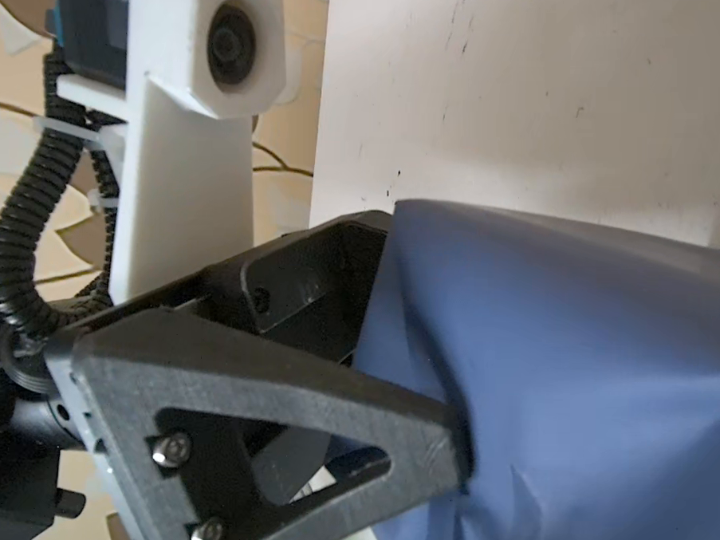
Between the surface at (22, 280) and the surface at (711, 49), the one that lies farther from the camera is the surface at (711, 49).
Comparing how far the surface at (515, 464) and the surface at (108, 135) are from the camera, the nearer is the surface at (515, 464).
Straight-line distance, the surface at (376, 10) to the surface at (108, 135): 0.40 meters.
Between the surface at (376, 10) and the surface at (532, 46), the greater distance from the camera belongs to the surface at (376, 10).
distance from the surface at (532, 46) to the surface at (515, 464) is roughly 0.26 meters
